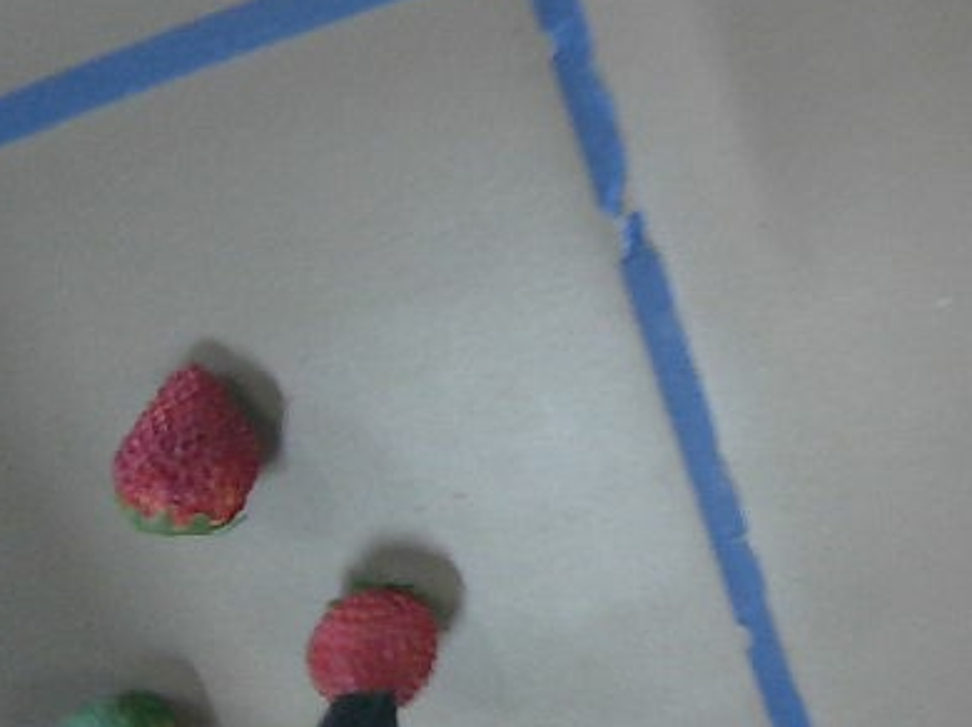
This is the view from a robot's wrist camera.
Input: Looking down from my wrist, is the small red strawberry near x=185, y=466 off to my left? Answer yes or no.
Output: Yes
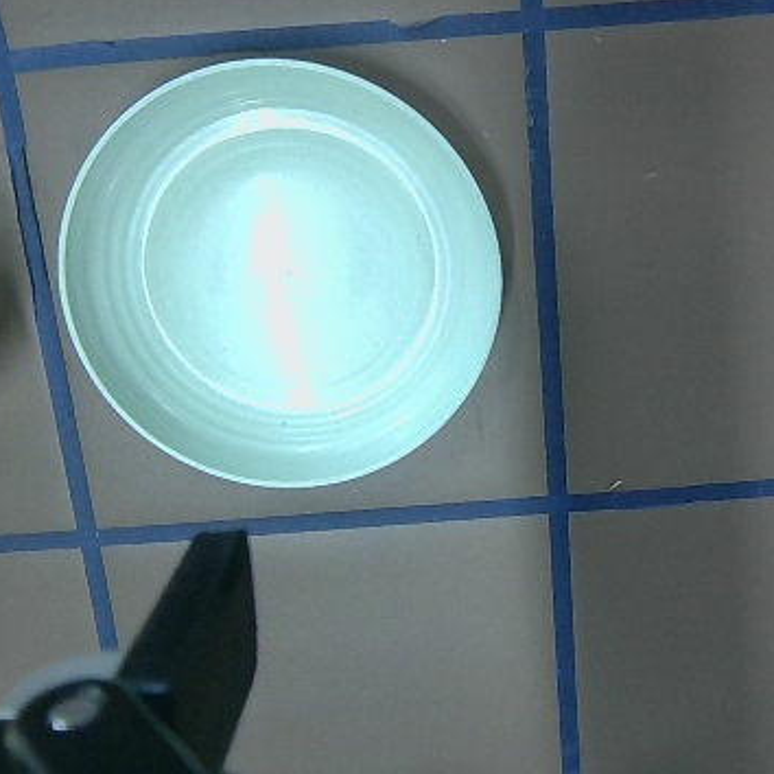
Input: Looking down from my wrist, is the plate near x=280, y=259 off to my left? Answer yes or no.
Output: Yes
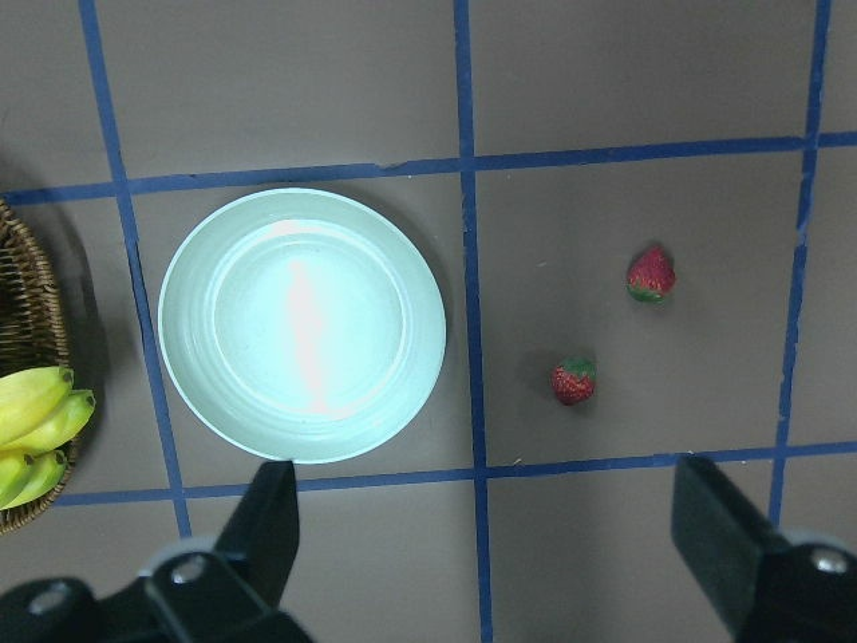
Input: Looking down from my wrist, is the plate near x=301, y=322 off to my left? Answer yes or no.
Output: Yes
